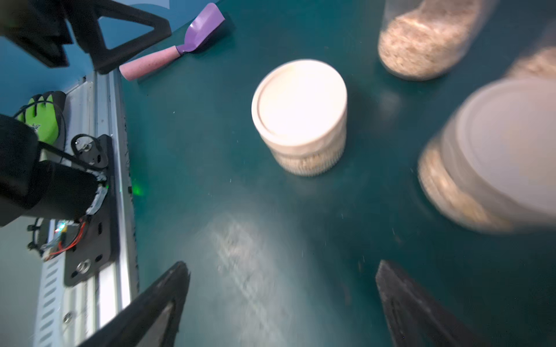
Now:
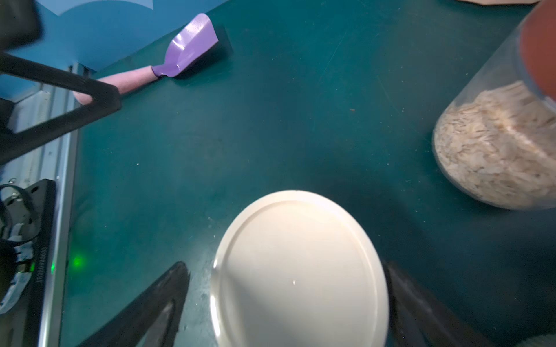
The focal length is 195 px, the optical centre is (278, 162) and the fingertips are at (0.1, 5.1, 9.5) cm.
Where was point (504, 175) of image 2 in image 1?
[409, 47]
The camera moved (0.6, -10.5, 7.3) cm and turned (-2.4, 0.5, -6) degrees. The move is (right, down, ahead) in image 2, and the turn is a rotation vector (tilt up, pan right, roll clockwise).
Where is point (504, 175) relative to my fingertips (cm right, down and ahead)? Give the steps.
Match in image 1: (409, 47)
Lens distortion: small, but non-square pixels can throw off triangulation
Depth ≈ 11.2 cm
Right of the camera = (x − centre x) × depth / focal length = (504 − 278) × 11.2 / 195 = 13.0 cm
Down from the camera = (y − centre y) × depth / focal length = (175 − 162) × 11.2 / 195 = 0.7 cm
Offset = (right, down, depth) − fingertips = (13.0, 0.7, 11.2) − (0.1, 5.1, 9.5) = (12.9, -4.4, 1.7) cm
Between the fingers? no
